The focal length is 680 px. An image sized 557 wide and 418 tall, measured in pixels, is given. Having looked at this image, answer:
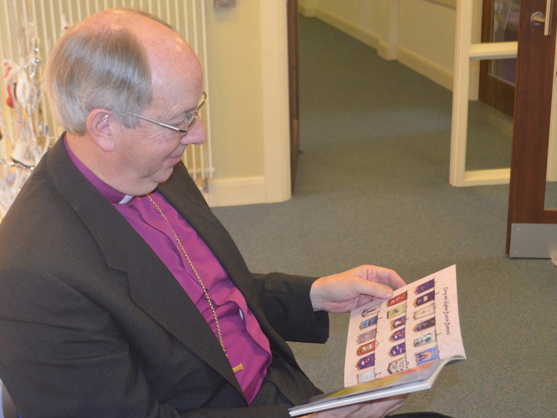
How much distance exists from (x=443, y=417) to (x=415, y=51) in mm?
6925

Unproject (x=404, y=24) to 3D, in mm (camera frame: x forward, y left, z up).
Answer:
(8179, -1504, 2197)

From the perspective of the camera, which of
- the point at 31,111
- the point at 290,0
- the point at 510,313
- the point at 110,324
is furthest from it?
the point at 290,0

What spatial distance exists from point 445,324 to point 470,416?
1.29 metres

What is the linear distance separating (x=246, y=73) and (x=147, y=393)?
3075 millimetres

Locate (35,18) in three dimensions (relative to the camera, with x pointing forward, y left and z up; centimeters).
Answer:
(339, 121, 95)

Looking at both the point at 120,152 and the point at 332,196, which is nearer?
the point at 120,152

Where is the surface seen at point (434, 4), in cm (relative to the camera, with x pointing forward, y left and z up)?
(704, -159, 209)

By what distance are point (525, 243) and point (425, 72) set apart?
4.57m

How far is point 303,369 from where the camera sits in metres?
2.63

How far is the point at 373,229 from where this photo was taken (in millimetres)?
3799

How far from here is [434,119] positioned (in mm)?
5942

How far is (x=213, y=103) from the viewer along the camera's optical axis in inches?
160

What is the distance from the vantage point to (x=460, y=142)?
169 inches

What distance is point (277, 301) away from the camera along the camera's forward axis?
1606mm

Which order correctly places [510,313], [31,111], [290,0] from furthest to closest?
[290,0] → [510,313] → [31,111]

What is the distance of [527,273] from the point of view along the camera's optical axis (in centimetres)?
321

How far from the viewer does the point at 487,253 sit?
11.3ft

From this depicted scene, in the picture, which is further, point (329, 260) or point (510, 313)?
point (329, 260)

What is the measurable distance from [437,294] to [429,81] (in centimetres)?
640

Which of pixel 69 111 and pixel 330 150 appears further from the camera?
pixel 330 150

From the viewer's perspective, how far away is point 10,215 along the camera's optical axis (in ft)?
3.88

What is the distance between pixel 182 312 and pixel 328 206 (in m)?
2.96
